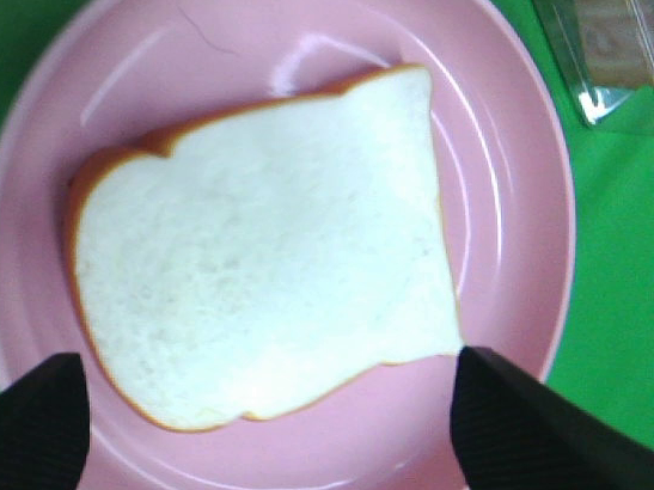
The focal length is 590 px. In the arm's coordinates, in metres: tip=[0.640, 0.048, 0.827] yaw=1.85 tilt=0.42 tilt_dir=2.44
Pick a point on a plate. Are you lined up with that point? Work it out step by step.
Plate: pixel (358, 471)
Going straight down, the gripper lands at: (192, 313)
Offset right in the image ≈ 0.071 m
Offset up in the image ≈ -0.073 m
Image right, in the arm's axes = (cos(yaw), sin(yaw)) = (cos(1.85), sin(1.85)) = (-0.276, 0.961)
Image up, in the arm's axes = (-sin(yaw), cos(yaw)) = (-0.961, -0.276)
Move = offset right × image right + offset up × image up = 0.071 × (-0.276, 0.961) + (-0.073) × (-0.961, -0.276) = (0.051, 0.088) m
New position = tip + move = (0.640, 0.048) + (0.051, 0.088) = (0.691, 0.136) m
Length of the move = √(0.051² + 0.088²) = 0.102 m
Lined up (within 0.02 m)? 0.102 ≥ 0.02, so no
